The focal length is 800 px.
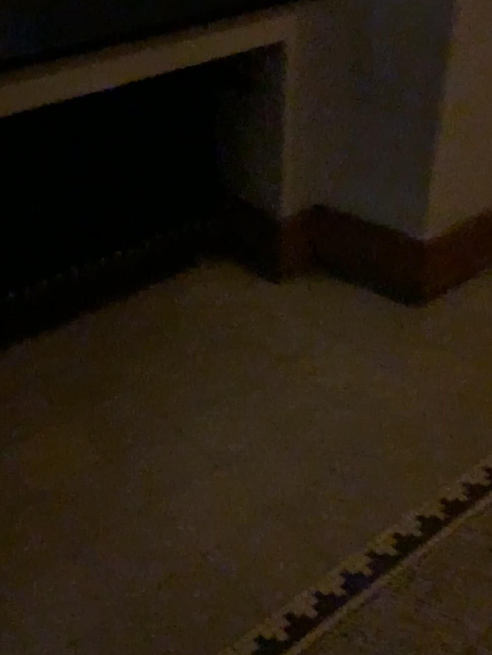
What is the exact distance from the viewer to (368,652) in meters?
1.56

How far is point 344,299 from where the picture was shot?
102 inches

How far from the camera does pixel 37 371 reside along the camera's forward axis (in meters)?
2.28

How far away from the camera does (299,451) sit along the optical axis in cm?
202

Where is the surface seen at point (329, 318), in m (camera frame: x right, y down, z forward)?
(0.26, -0.03, 2.49)

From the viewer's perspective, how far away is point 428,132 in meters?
2.28

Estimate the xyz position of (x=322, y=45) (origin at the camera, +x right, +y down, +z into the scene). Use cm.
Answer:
(22, -83, 237)

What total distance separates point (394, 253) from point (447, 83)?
0.55 meters

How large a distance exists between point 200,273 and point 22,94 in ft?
3.41

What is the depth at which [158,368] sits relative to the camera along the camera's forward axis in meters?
2.29

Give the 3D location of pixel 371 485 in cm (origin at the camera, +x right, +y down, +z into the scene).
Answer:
(30, 38, 192)

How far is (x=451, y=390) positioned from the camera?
220 cm

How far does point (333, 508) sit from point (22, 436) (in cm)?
82

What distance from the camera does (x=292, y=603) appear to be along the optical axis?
5.42 feet

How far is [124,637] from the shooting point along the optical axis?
5.21 feet

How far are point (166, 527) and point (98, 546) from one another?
16 centimetres
